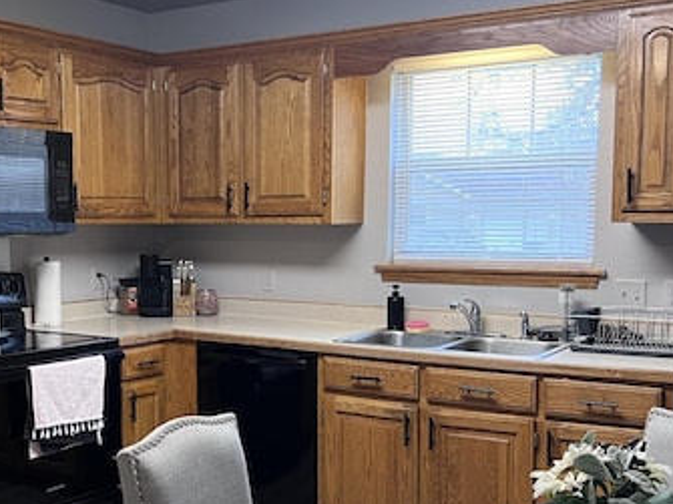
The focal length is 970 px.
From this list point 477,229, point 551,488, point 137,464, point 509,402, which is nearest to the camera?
point 551,488

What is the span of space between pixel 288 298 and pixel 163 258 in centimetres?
81

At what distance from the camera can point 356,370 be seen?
3800 millimetres

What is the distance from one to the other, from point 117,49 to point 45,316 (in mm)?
1250

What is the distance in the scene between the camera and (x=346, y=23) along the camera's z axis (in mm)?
4492

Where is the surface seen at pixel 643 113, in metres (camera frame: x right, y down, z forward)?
(1.08, -0.49, 3.65)

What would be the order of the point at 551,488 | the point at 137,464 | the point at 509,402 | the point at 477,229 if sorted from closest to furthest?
the point at 551,488 < the point at 137,464 < the point at 509,402 < the point at 477,229

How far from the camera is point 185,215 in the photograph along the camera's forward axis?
465cm

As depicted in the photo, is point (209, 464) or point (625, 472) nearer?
point (625, 472)

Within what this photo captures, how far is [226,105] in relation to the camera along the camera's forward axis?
4.51 metres

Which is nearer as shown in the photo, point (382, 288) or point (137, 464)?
point (137, 464)

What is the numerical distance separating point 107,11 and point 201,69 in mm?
627

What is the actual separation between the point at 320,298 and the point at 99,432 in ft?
4.52

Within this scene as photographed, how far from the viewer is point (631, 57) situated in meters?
3.68

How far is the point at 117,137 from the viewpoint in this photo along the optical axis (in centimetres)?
441

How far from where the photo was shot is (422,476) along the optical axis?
370cm

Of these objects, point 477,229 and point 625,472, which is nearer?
point 625,472

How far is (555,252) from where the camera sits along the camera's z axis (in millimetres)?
4171

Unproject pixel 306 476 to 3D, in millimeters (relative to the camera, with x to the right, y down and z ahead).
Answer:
(-122, 912, 3920)

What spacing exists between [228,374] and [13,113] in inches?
54.7

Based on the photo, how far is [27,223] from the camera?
3.83m

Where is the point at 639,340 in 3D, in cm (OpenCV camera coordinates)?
(114, 34, 386)

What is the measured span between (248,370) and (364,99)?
1372mm
